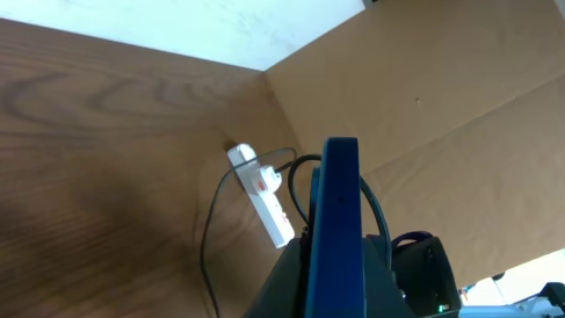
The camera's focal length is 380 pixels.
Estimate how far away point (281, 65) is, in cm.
111.1
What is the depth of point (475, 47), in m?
0.97
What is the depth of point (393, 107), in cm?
103.9
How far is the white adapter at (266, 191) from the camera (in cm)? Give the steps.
Physical size ≈ 5.9 cm
Endpoints: (251, 200), (280, 185)
Apparent size = √((280 − 251)² + (200 − 185)²) = 33 px
Distance = focal length × physical size ÷ apparent size = 380 × 5.9 ÷ 33 = 67.9 cm
